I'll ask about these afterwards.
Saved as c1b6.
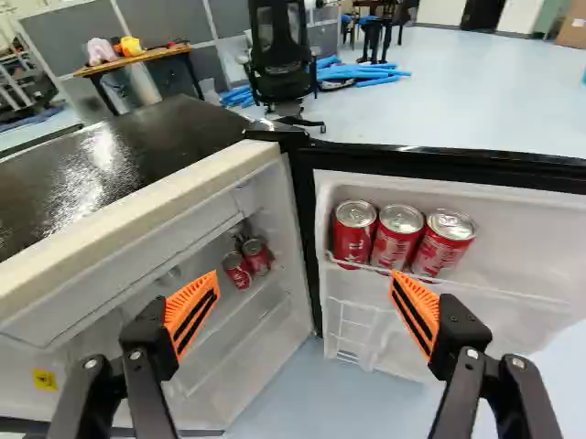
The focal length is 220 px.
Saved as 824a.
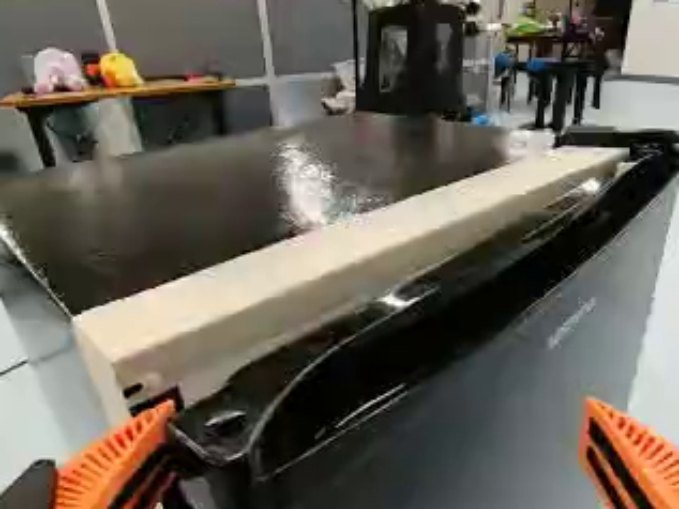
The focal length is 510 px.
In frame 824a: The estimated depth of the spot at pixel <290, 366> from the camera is 18.0cm.
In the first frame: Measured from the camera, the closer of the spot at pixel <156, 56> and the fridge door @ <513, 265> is the fridge door @ <513, 265>.
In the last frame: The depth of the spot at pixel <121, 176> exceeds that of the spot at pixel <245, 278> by 20.1cm.
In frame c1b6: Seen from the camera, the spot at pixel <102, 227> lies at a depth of 20.6cm.
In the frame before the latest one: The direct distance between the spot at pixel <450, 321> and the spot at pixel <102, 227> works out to 28.9cm.
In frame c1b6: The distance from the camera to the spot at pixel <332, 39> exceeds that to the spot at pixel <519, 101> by 72.0cm.
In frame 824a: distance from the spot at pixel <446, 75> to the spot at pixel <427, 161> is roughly 170.2cm
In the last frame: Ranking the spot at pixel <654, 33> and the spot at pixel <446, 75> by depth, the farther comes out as the spot at pixel <654, 33>.
